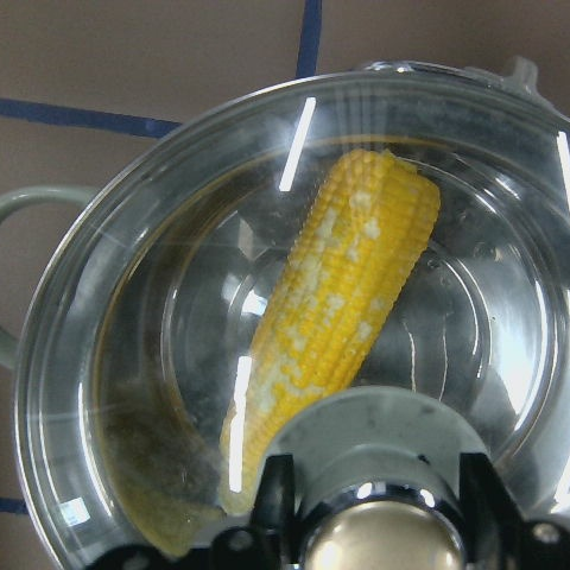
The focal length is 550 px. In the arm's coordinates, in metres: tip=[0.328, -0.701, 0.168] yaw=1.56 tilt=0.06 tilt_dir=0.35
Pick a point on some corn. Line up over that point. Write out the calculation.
Corn: pixel (365, 234)
Spot straight below the gripper: (376, 487)
Error right in the picture ~ 0.001 m
Error up in the picture ~ 0.069 m
Picture right, in the arm's axes = (cos(yaw), sin(yaw)) = (cos(1.56), sin(1.56)) = (0.011, 1.000)
Picture up, in the arm's axes = (-sin(yaw), cos(yaw)) = (-1.000, 0.011)
Move = error right * picture right + error up * picture up = 0.001 * (0.011, 1.000) + 0.069 * (-1.000, 0.011) = (-0.069, 0.002) m
New position = tip + move = (0.328, -0.701) + (-0.069, 0.002) = (0.259, -0.699) m
Length of the move = sqrt((-0.069)**2 + 0.002**2) = 0.069 m
Lined up before moving (within 0.02 m)? 0.069 >= 0.02, so no
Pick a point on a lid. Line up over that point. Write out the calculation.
Lid: pixel (550, 314)
Spot straight below the gripper: (376, 487)
Error right in the picture ~ 0.091 m
Error up in the picture ~ 0.029 m
Picture right, in the arm's axes = (cos(yaw), sin(yaw)) = (cos(1.56), sin(1.56)) = (0.011, 1.000)
Picture up, in the arm's axes = (-sin(yaw), cos(yaw)) = (-1.000, 0.011)
Move = error right * picture right + error up * picture up = 0.091 * (0.011, 1.000) + 0.029 * (-1.000, 0.011) = (-0.028, 0.091) m
New position = tip + move = (0.328, -0.701) + (-0.028, 0.091) = (0.300, -0.610) m
Length of the move = sqrt((-0.028)**2 + 0.091**2) = 0.095 m
Lined up before moving (within 0.02 m)? 0.095 >= 0.02, so no
